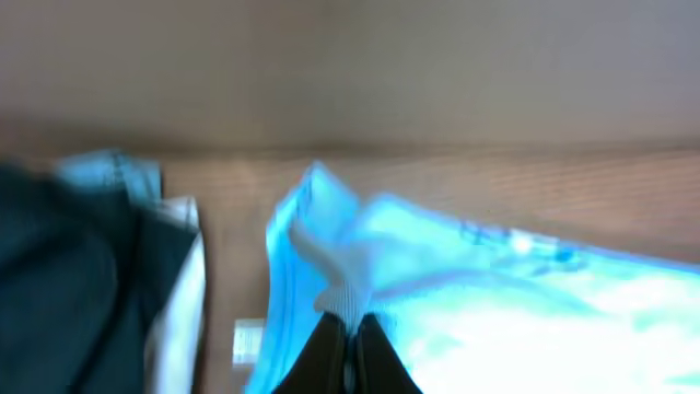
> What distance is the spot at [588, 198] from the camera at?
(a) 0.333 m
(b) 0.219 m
a
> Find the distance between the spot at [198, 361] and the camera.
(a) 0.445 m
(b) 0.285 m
b
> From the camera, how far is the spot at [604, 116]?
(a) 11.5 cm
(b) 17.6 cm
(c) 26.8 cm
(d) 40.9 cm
c
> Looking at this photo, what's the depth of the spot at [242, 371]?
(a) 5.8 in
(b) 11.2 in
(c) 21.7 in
b
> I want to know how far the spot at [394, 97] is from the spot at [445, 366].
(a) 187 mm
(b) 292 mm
a
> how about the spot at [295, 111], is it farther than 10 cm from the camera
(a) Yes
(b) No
a
